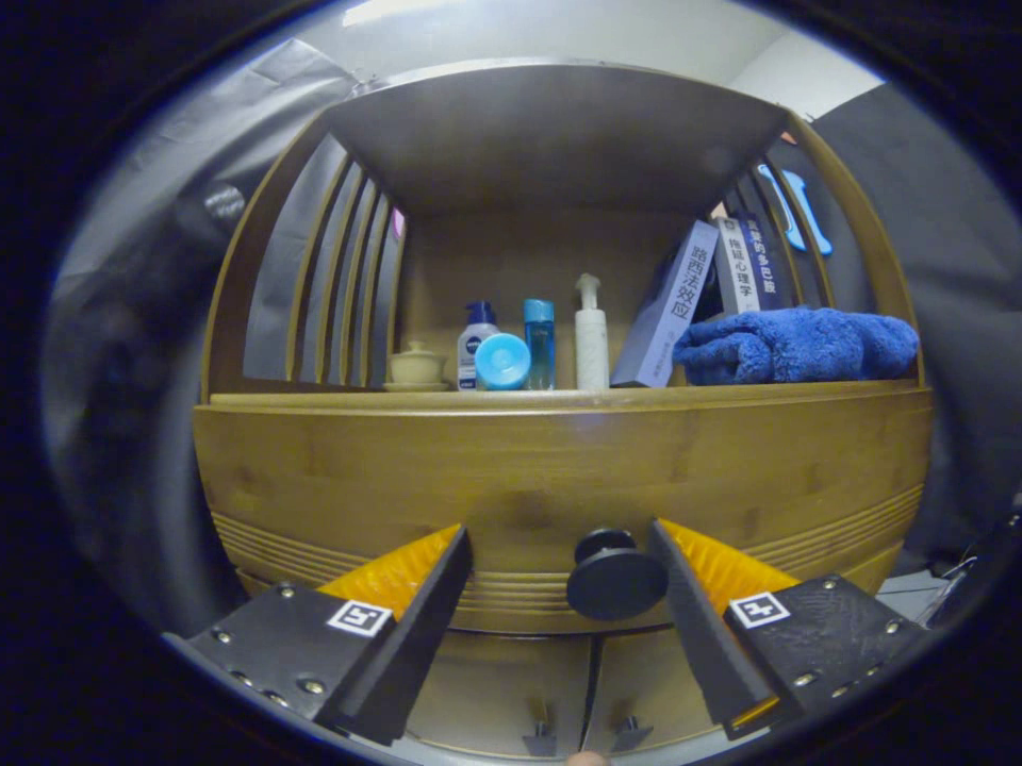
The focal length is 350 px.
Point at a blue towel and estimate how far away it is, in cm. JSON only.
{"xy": [790, 344], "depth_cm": 17.4}
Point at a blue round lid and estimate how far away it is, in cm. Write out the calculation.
Location: (501, 352)
Edges: (475, 361), (530, 361)
Apparent size = 530 - 475 = 55 px
Actual size ~ 3.1 cm
Distance from the camera = focal length * actual size / apparent size = 350 * 3.1 / 55 = 19.7 cm
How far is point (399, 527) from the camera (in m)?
0.148
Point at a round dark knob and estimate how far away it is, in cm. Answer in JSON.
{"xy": [615, 586], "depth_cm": 11.6}
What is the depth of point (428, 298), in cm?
50.7
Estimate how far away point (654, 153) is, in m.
0.378
